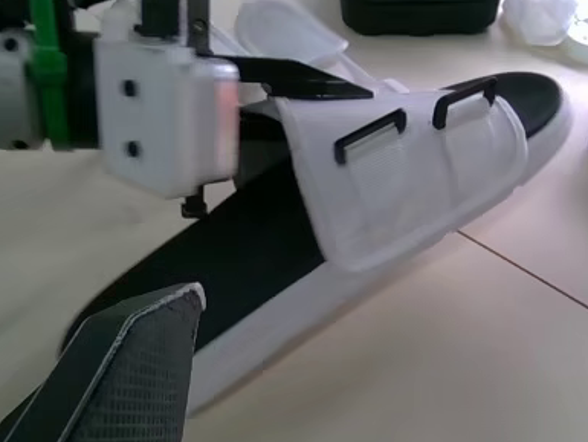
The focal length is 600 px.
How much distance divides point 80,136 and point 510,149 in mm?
171

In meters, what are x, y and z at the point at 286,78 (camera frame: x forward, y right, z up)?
(0.236, -0.002, 0.055)

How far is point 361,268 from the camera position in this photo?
0.23 metres

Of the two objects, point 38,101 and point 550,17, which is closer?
point 38,101

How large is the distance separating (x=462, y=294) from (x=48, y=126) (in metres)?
0.19

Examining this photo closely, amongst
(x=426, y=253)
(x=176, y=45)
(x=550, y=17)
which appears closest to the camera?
(x=176, y=45)

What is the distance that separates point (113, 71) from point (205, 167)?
0.142 feet

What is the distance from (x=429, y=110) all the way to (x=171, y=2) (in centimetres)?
10.0

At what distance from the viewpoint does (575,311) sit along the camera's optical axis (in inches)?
10.00

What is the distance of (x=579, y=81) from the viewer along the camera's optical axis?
1.471 feet

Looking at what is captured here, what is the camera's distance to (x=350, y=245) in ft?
0.74

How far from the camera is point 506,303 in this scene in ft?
0.86

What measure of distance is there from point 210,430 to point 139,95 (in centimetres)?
13.0

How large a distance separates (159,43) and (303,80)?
2.27 inches

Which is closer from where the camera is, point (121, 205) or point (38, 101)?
point (38, 101)

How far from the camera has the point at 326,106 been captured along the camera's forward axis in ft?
0.75

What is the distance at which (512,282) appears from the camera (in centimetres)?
27.2

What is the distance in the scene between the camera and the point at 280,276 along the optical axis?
24.5 cm

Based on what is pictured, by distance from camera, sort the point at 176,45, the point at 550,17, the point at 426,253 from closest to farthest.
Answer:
the point at 176,45 < the point at 426,253 < the point at 550,17

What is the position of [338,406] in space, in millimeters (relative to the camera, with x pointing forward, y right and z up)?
(236, 18, -74)

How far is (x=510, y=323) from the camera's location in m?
0.25

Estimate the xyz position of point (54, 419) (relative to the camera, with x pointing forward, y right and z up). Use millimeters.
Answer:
(64, -25, -21)

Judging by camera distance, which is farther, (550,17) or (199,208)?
(550,17)
